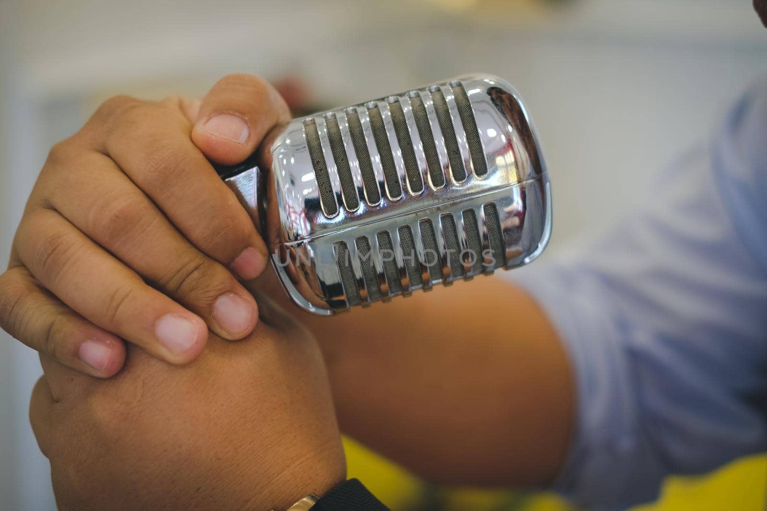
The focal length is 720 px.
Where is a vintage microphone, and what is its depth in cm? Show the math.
Pixel: (399, 194)
Opposite edges: (256, 223), (544, 164)
Span in the image = √((544 − 256)² + (223 − 164)²) = 294 px
Real span ≈ 10.5 cm
Distance = focal length × real span ÷ span in the image = 720 × 10.5 ÷ 294 = 25.7 cm
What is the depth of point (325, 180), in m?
0.255
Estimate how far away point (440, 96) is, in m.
0.263
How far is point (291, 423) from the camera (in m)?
0.282
